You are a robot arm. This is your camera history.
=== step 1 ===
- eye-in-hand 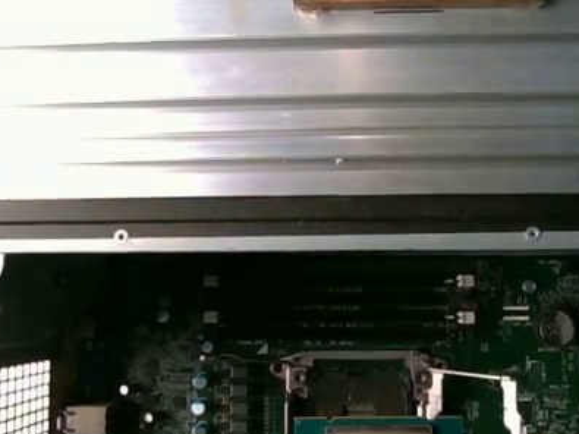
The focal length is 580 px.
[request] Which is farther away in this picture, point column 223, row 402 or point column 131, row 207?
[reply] Farther: point column 223, row 402
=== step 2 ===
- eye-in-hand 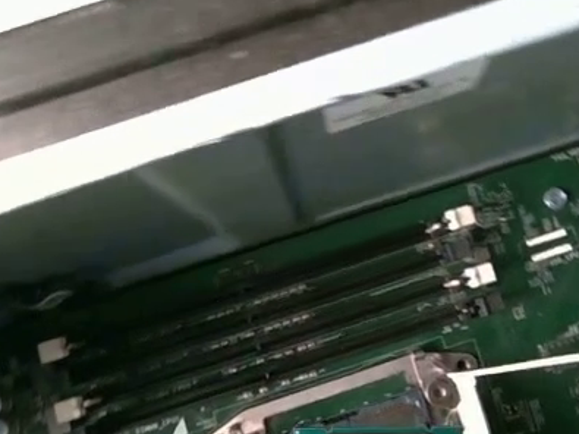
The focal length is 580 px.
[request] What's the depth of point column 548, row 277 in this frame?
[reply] About 7.9 in from the camera.
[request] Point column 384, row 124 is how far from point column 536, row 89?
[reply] Straight line: 1.5 in.
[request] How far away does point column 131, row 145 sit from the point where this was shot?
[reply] 2.5 in from the camera.
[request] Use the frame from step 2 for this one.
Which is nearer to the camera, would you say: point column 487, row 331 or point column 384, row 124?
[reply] Point column 384, row 124 is the nearer one.
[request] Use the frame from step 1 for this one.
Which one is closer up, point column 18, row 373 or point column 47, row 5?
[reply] Going with point column 18, row 373.
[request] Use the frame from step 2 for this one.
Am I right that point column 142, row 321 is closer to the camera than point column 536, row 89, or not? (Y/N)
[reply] N
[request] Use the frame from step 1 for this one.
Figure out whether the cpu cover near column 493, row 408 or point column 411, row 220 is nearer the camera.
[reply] Pretty sure it's point column 411, row 220.
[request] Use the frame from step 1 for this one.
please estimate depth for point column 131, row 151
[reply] It's about 15.2 in away.
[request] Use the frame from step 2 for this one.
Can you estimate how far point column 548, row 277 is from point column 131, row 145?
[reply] Somewhere around 7.0 in.
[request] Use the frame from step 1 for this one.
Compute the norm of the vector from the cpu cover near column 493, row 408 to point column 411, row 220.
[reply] Just about 7.2 in.
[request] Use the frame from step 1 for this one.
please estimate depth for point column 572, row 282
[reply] It's about 12.6 in away.
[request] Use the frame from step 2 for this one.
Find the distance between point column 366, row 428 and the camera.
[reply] Looks like 5.8 in.
